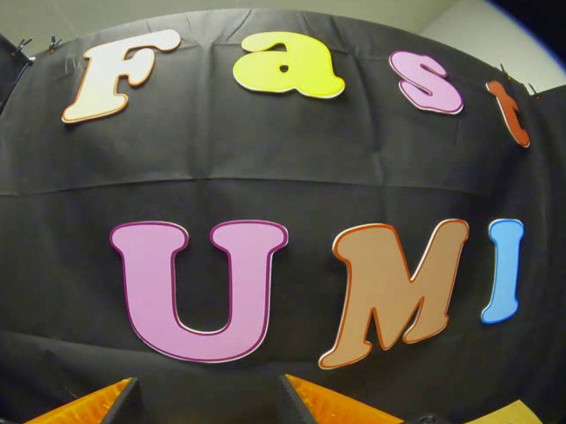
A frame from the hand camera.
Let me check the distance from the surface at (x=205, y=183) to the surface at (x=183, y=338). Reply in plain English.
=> Straight line: 32.1 cm.
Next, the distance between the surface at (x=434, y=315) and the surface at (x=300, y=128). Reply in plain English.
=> Roughly 50.5 cm in a straight line.
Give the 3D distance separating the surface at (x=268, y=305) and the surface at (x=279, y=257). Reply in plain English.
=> That's roughly 9.6 cm.
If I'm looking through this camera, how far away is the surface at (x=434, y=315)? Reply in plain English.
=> 48.7 cm, roughly.
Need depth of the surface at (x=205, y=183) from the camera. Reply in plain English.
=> It's about 46.0 cm away.
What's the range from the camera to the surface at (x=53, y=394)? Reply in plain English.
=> It's roughly 32.6 cm from the lens.
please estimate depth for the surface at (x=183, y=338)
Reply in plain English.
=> Depth: 42.2 cm.
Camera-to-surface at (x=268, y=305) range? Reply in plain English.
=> About 44.5 cm from the camera.
